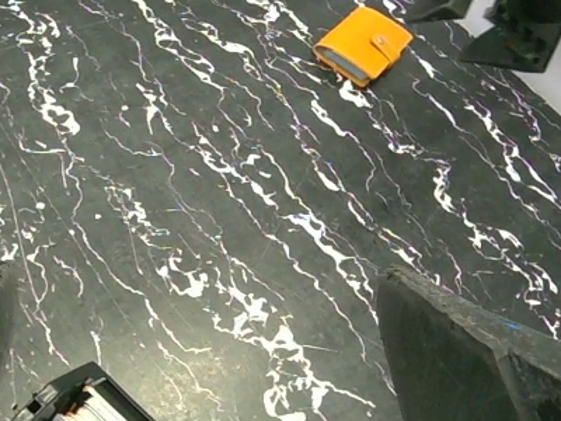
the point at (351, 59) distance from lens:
68.0 cm
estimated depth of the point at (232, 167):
57.7 cm
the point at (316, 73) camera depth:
68.5 cm
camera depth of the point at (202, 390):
45.5 cm
